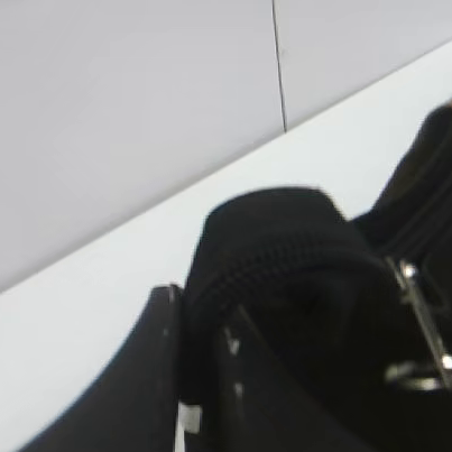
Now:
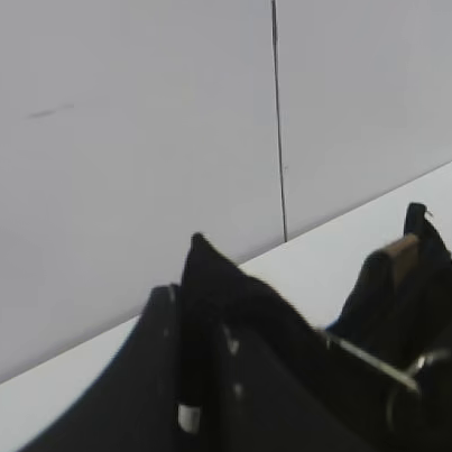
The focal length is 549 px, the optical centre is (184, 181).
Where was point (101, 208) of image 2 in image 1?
[90, 104]
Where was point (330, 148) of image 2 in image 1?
[329, 28]
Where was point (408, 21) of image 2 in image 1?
out of view
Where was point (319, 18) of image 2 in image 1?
out of view
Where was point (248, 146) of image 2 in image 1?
[242, 29]
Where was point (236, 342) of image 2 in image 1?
on the gripper
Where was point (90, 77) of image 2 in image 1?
out of view
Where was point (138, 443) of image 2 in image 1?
on the gripper
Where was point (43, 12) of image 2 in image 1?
out of view
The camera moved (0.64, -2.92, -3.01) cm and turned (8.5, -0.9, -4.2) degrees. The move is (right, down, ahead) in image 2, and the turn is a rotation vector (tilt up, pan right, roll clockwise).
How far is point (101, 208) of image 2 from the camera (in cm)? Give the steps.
In image 1: (90, 104)
Lens distortion: small
With the camera's turn undone = (90, 104) rotated by (-8.5, 0.9, 4.2) degrees = (103, 180)
Disparity in y = 180 - 208 = -28 px
Pixels from centre = 180 - 181 = -1 px
Depth = (focal length * move down - pixels from centre * move ahead) / disparity = (549 * (-2.92) - (-1) * (-3.01)) / (-28) = (-1603.08 - 3.01) / (-28) = -1606.09 / (-28) = 57.4 cm
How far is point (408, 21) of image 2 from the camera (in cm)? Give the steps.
In image 1: out of view, so can't triangulate
Depth: about 75.1 cm
